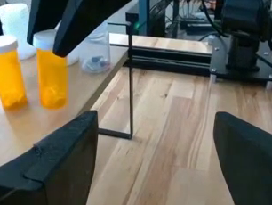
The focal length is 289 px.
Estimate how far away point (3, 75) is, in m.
0.238
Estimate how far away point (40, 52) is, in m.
0.226
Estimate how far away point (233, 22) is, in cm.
52.3
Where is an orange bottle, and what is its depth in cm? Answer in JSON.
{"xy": [52, 77], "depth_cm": 23.6}
